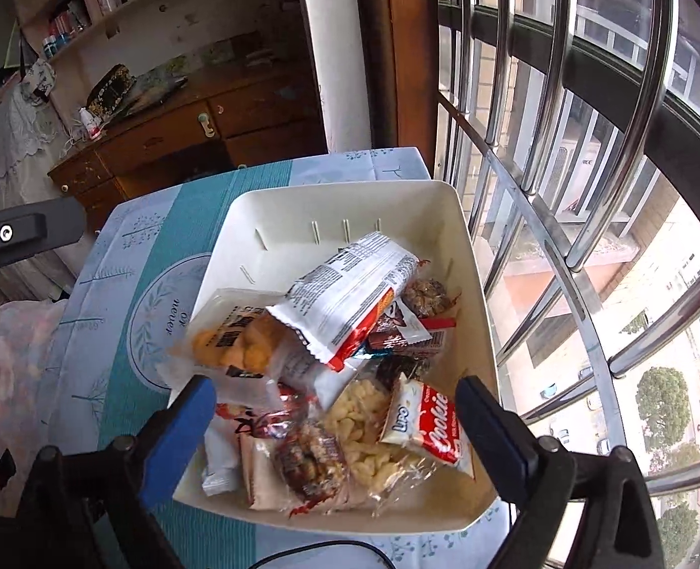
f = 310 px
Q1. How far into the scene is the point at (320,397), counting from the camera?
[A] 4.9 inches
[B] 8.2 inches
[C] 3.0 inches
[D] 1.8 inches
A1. [B]

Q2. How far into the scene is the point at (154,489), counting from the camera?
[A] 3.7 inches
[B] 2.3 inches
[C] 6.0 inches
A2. [B]

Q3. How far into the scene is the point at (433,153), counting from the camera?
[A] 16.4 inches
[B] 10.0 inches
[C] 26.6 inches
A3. [C]

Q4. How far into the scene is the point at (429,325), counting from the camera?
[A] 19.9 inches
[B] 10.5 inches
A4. [B]

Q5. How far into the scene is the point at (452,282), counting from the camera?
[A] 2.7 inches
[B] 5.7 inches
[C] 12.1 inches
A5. [C]

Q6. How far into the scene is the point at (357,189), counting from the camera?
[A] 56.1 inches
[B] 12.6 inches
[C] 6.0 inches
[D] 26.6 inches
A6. [B]

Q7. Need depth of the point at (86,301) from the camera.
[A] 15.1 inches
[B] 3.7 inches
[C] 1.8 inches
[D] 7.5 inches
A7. [A]

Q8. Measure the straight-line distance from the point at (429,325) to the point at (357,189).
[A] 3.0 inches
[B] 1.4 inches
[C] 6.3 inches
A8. [C]

